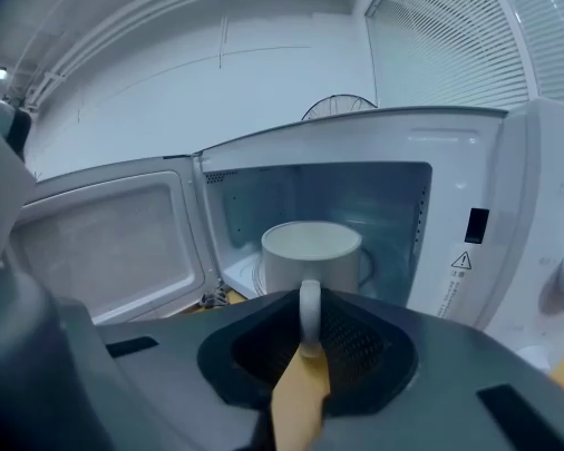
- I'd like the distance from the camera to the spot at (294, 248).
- 4.8 inches or so.
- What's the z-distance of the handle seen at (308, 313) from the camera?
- The depth is 3.9 inches.
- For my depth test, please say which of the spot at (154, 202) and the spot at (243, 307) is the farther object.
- The spot at (154, 202) is the more distant one.
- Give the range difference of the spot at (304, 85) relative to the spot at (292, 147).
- The spot at (304, 85) is farther by 40.7 inches.
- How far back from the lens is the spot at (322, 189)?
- Estimated at 15.7 inches.
